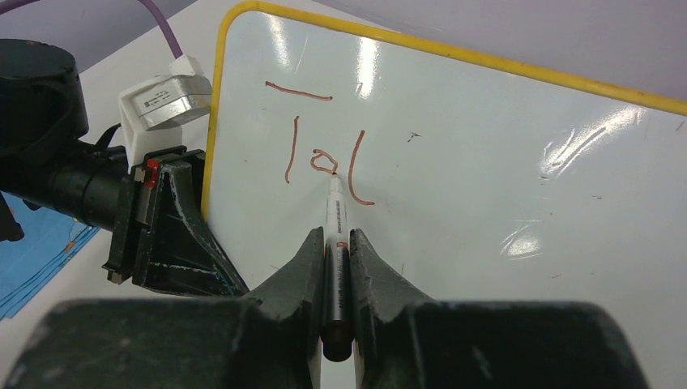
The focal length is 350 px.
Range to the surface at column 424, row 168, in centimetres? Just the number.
19.8
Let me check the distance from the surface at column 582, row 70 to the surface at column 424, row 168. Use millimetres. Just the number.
441
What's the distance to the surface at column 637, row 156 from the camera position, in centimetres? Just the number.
16.8
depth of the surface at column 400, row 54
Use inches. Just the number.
7.2
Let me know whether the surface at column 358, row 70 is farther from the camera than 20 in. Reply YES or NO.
NO
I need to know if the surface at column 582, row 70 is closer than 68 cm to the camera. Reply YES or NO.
YES
